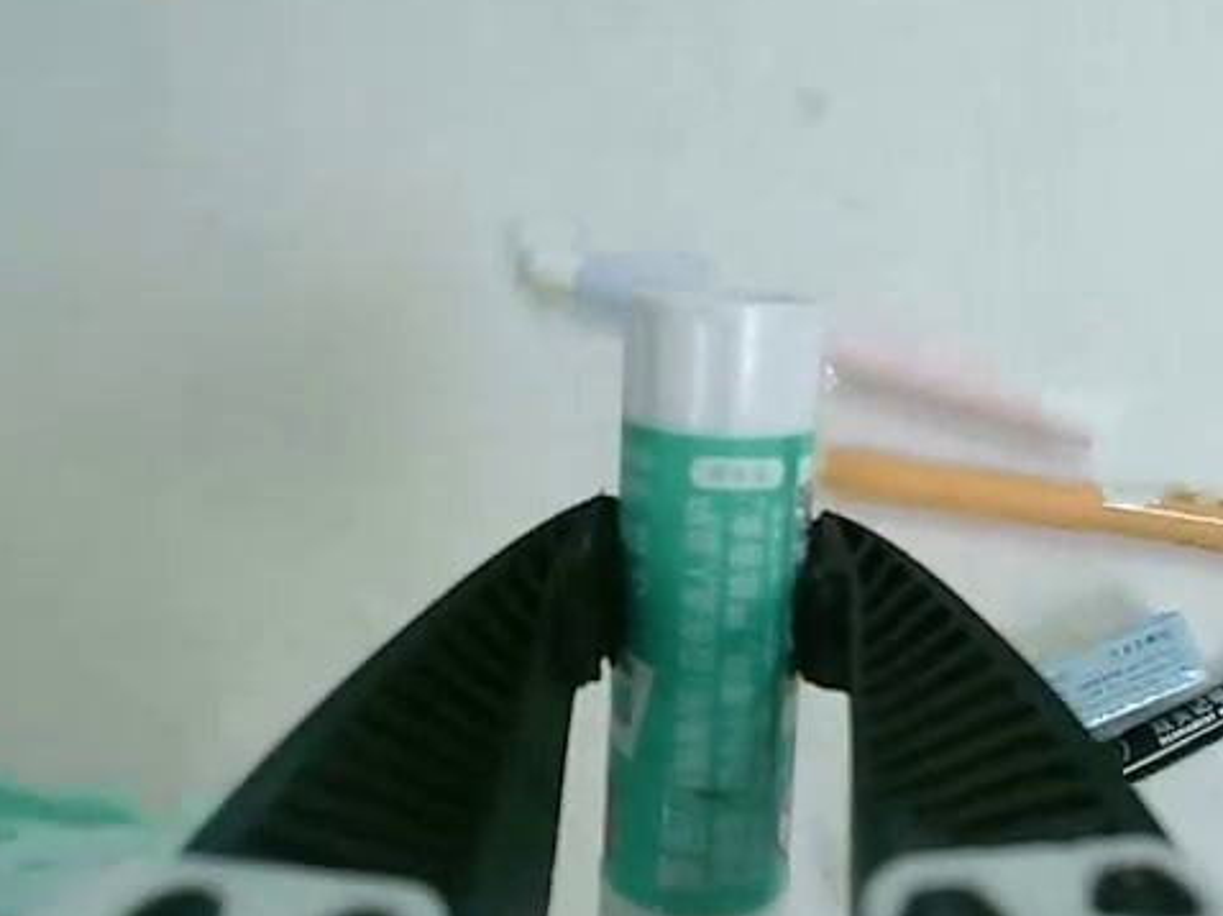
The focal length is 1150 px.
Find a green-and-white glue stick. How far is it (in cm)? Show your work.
Position in the image: (715, 607)
Edge pixels: (631, 605), (792, 610)
Size in pixels = sqrt((792 - 631)**2 + (610 - 605)**2) = 161 px
Actual size ~ 1.8 cm
Distance from the camera = focal length * actual size / size in pixels = 1150 * 1.8 / 161 = 12.9 cm
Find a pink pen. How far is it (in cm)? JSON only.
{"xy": [958, 387], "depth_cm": 28.0}
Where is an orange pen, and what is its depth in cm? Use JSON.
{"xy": [1124, 507], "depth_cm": 27.2}
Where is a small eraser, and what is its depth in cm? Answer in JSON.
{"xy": [1124, 666], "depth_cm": 26.1}
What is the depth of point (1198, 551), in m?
0.275
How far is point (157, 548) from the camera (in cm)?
27.6
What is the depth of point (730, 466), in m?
0.127
